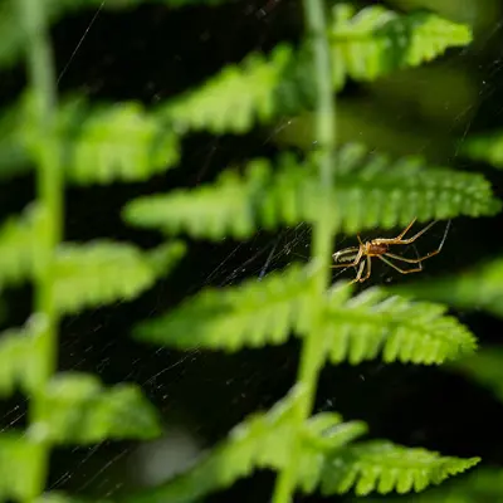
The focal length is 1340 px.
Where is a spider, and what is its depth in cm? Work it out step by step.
Location: (382, 253)
Opposite edges: (332, 265), (447, 235)
Span in the image = sqrt((447 - 332)^2 + (265 - 235)^2) = 119 px
Actual span: about 2.1 cm
Depth = focal length * actual span / span in the image = 1340 * 2.1 / 119 = 23.6 cm
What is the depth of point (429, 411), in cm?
25.5
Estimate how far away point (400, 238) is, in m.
0.239
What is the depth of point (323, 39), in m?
0.128
